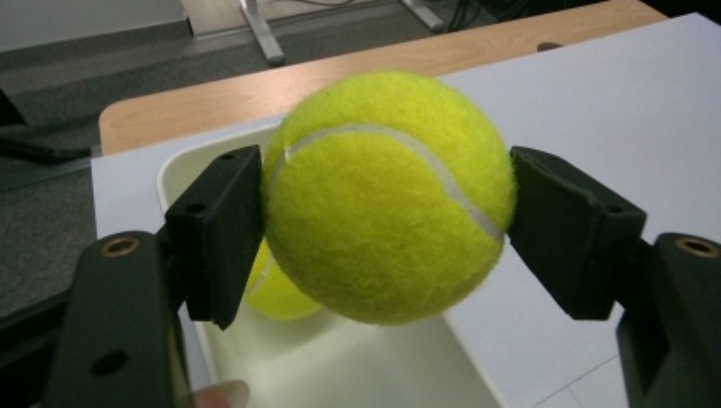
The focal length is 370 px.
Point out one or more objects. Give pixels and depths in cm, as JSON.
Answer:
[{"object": "ball", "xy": [386, 196], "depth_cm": 8.5}, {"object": "bin", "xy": [340, 364], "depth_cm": 22.8}]

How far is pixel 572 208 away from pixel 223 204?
77mm

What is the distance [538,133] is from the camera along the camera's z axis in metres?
0.369

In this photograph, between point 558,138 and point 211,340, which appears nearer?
point 211,340

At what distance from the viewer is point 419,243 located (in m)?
0.087

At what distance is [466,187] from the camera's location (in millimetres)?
87

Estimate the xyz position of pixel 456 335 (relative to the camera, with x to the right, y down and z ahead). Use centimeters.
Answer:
(4.0, 5.5, 15.3)

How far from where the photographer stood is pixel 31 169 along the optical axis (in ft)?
3.789

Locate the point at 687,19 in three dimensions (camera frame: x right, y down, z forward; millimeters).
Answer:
(482, -273, 542)

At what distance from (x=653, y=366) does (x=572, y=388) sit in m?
0.199

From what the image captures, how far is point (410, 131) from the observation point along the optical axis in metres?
0.086

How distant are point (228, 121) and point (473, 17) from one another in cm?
190.5

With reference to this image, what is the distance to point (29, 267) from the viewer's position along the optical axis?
977 mm

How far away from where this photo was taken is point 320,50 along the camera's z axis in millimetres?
1646

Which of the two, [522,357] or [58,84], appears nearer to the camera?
[522,357]

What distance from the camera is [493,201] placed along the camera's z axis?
92mm

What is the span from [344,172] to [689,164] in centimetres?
42.6

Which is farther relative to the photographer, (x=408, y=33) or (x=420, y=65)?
(x=408, y=33)
